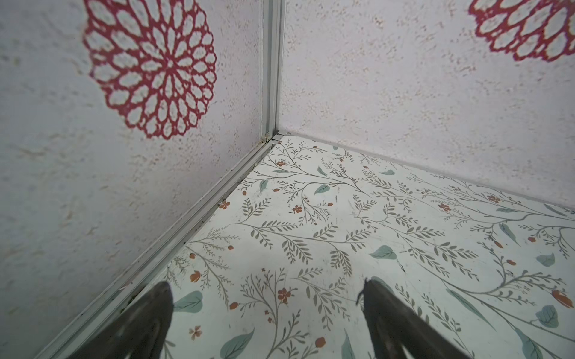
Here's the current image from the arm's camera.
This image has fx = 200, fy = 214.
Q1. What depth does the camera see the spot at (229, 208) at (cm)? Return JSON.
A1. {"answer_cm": 30.9}

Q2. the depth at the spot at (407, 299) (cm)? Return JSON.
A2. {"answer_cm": 21.1}

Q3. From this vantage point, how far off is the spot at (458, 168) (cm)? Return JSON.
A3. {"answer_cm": 38.5}

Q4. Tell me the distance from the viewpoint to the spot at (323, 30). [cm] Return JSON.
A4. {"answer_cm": 37.2}

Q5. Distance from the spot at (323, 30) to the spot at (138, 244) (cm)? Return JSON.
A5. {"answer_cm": 44.6}

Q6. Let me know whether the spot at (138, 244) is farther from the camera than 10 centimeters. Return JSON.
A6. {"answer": true}

